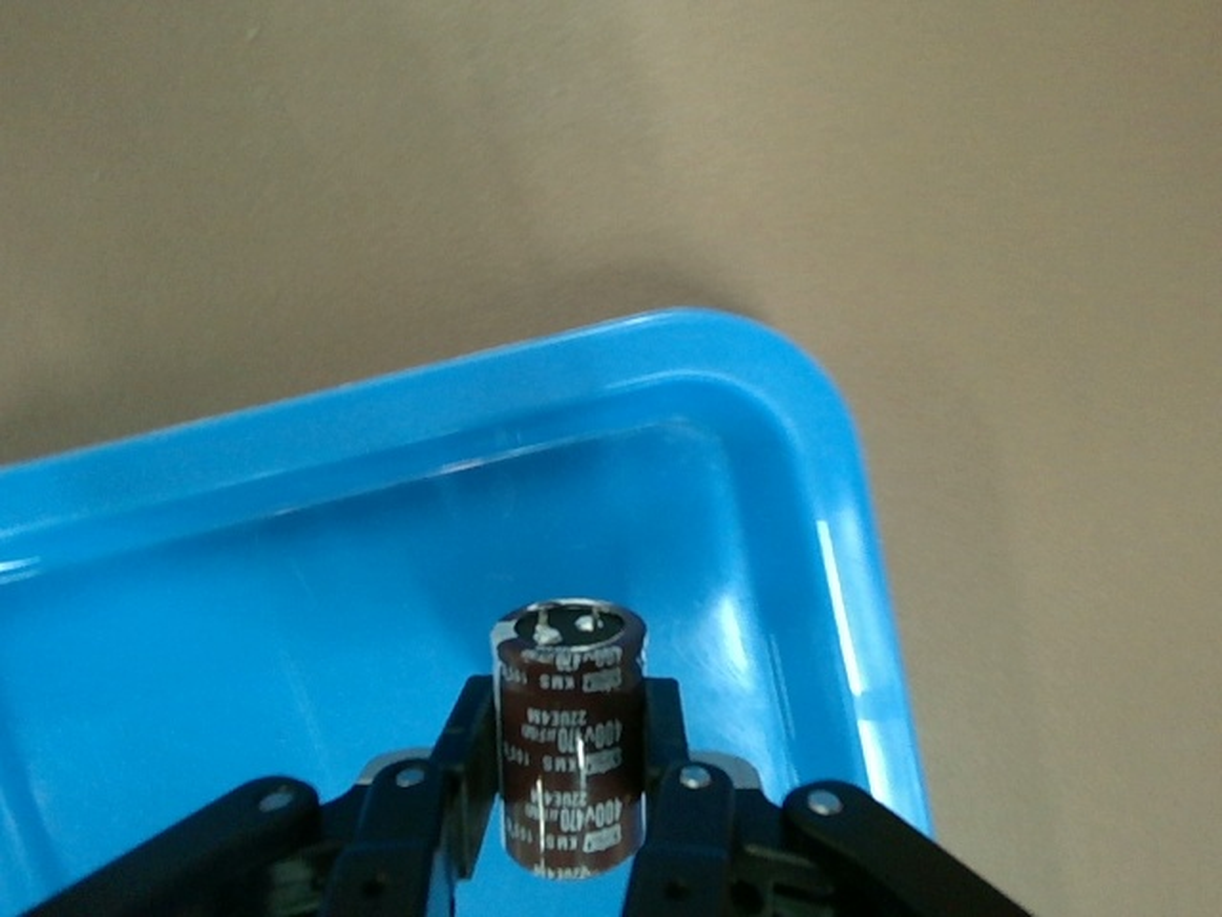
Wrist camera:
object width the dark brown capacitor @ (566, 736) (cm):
3
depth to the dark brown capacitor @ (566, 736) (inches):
5
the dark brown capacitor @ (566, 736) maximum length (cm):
5
